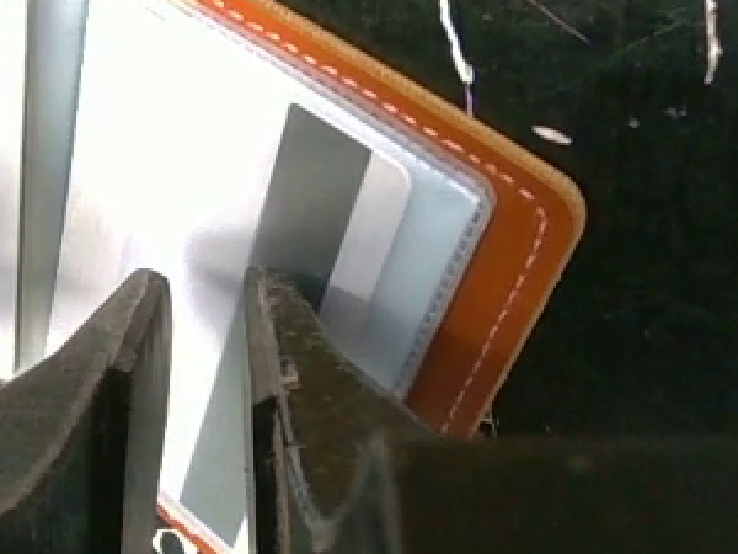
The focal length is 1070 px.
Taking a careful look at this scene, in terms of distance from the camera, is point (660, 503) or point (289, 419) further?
point (289, 419)

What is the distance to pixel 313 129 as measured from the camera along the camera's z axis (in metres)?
0.136

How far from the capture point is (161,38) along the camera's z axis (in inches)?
5.65

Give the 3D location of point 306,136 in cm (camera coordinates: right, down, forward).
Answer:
(-0.8, -1.8, 13.8)

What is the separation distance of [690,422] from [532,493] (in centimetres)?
10.2

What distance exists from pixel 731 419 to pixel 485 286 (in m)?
0.031

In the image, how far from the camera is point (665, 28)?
0.357 feet

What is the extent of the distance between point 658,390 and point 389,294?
35 millimetres

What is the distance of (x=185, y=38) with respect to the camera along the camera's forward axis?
0.141 metres

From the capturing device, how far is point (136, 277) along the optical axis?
145 millimetres

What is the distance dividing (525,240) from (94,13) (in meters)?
0.069

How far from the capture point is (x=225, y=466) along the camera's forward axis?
0.180m

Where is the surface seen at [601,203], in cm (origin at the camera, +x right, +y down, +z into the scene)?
(2.6, -0.9, 12.3)

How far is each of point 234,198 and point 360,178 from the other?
2.2cm

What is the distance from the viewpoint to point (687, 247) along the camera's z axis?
119 mm

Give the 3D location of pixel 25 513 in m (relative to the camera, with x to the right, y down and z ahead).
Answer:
(-0.023, 0.016, 0.071)

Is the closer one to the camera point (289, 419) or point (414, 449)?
point (414, 449)

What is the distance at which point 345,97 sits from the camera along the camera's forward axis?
13.2 centimetres

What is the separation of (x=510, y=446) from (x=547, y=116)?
0.090 m

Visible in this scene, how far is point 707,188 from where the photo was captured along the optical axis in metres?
0.115
